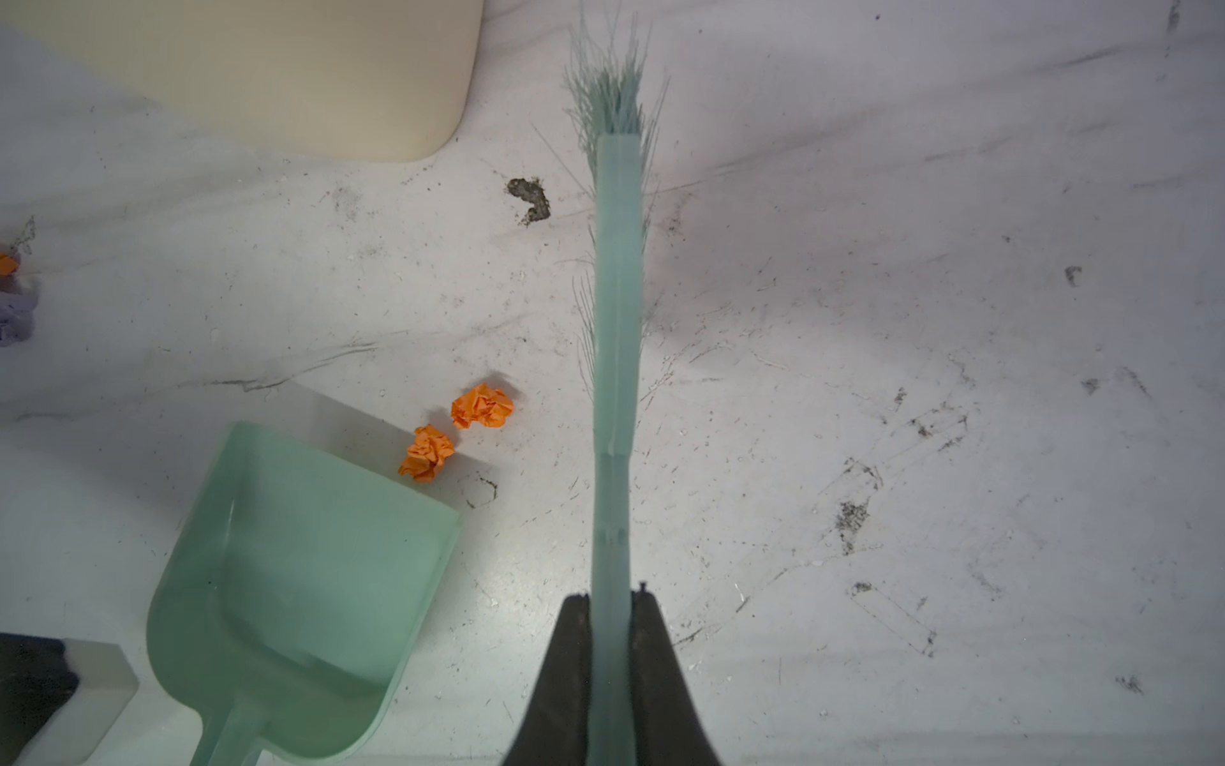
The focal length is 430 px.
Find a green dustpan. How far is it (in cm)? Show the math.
Position in the image: (312, 551)
Edge pixels: (165, 570), (402, 668)
Size in pixels = sqrt((402 - 165)**2 + (668 - 570)**2) = 256 px
Real size ~ 13.7 cm
Depth = focal length * real size / size in pixels = 430 * 13.7 / 256 = 23.0 cm
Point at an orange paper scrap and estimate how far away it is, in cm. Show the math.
Position in the image: (431, 448)
Edge pixels: (418, 481), (439, 431)
Size in pixels = sqrt((439 - 418)**2 + (481 - 431)**2) = 54 px
Real size ~ 3.2 cm
Depth = focal length * real size / size in pixels = 430 * 3.2 / 54 = 25.5 cm
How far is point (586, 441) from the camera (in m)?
0.255
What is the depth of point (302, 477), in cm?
25.3
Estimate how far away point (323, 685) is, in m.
0.246
